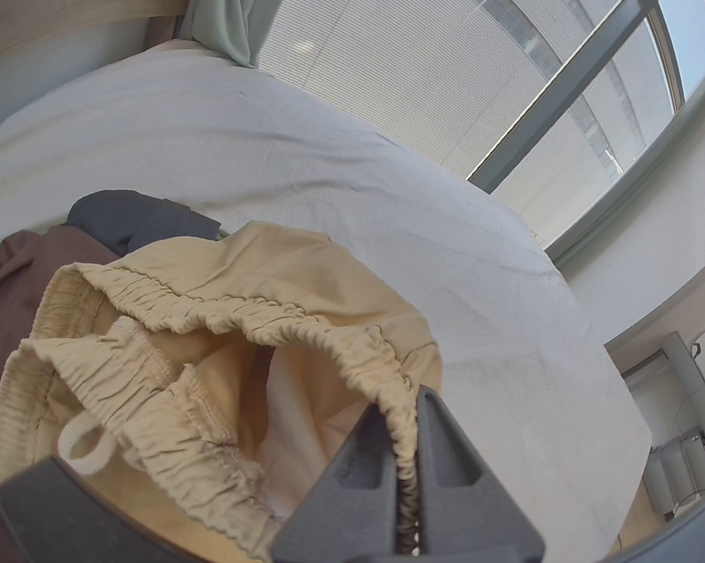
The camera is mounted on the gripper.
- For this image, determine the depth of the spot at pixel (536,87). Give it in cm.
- 89.1 cm.
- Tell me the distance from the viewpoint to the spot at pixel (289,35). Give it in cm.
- 72.6 cm.
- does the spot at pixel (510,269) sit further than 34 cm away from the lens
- Yes.
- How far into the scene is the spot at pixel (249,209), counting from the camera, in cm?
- 33.8 cm.
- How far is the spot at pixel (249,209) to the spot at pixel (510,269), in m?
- 0.725 m.
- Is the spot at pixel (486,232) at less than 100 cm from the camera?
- Yes.
